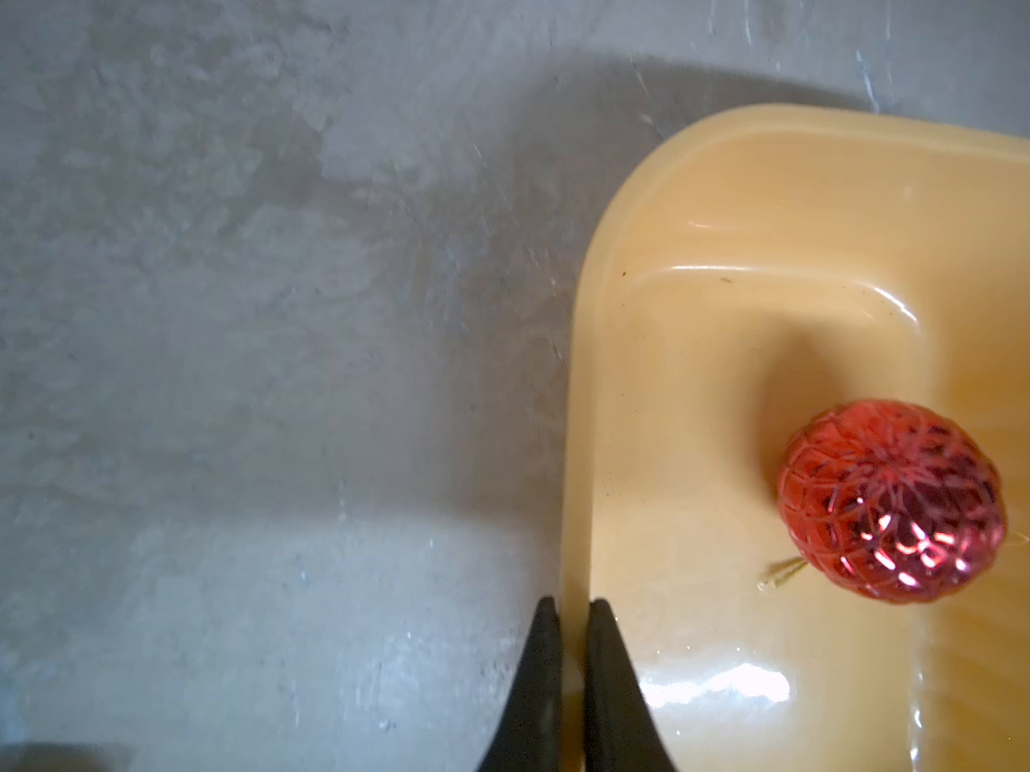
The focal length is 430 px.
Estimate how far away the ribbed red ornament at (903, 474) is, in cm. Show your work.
Physical span ≈ 5.7 cm
Edge pixels: (855, 591), (930, 410)
Span in the image = sqrt((930 - 855)^2 + (591 - 410)^2) = 196 px
Depth = focal length * physical span / span in the image = 430 * 5.7 / 196 = 12.5 cm
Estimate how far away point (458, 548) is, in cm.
14.6
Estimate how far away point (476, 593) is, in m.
0.147
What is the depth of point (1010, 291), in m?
0.146
